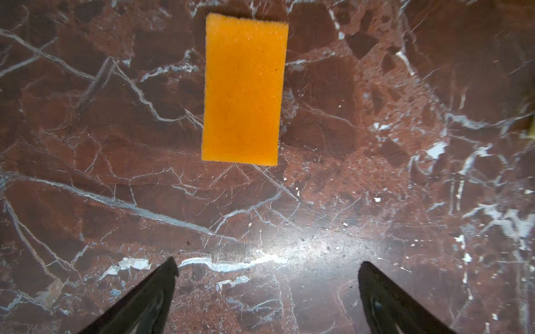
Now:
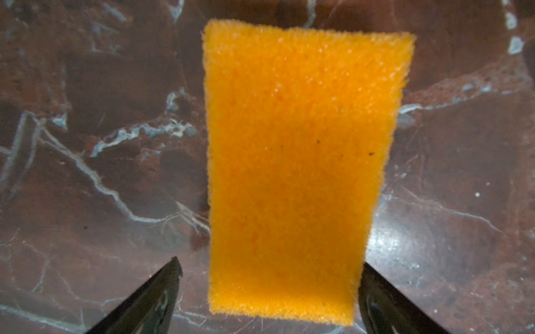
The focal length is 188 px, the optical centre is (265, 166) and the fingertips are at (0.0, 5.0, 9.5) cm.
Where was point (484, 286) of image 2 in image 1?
[354, 161]
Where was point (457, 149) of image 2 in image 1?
[325, 82]
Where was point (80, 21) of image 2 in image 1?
[147, 15]
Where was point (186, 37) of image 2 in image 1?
[197, 25]
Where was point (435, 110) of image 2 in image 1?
[312, 62]
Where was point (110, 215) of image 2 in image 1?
[146, 116]
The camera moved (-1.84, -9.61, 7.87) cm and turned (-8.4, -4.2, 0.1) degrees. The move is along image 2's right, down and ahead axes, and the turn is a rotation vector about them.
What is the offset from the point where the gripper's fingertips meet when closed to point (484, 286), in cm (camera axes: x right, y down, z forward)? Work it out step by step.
Match in image 1: (354, 161)
Lens distortion: small
Corrected for the turn = (354, 161) rotated by (8.4, 4.2, -0.1) degrees = (373, 132)
Parallax in y = 132 - 286 = -154 px
Pixels from centre = 132 - 166 = -34 px
Depth = (focal length * move down - pixels from centre * move ahead) / parallax = (188 * (-9.61) - (-34) * 7.87) / (-154) = (-1806.68 - (-267.58)) / (-154) = -1539.1 / (-154) = 10.0 cm
Right of the camera: about 11.7 cm
Down from the camera: about 6.0 cm
From the fingertips = (right, down, depth) - fingertips = (11.7, 6.0, 10.0) - (0.0, 5.0, 9.5) = (11.7, 1.0, 0.5) cm
Between the fingers? no
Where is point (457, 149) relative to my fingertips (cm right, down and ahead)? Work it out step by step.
Match in image 1: (325, 82)
Lens distortion: small
Corrected for the turn = (325, 82) rotated by (8.4, 4.2, -0.1) degrees = (346, 43)
Parallax in x = 346 - 457 = -111 px
Pixels from centre = 346 - 265 = 81 px
Depth = (focal length * move right - pixels from centre * move ahead) / parallax = (188 * (-1.84) - 81 * 7.87) / (-111) = (-345.92 - 637.47) / (-111) = -983.39 / (-111) = 8.9 cm
Right of the camera = (x - centre x) * depth / focal length = (457 - 265) * 8.9 / 188 = 9.1 cm
Down from the camera = (y - centre y) * depth / focal length = (149 - 166) * 8.9 / 188 = -0.8 cm
From the fingertips = (right, down, depth) - fingertips = (9.1, -0.8, 8.9) - (0.0, 5.0, 9.5) = (9.1, -5.8, -0.6) cm
Between the fingers? no
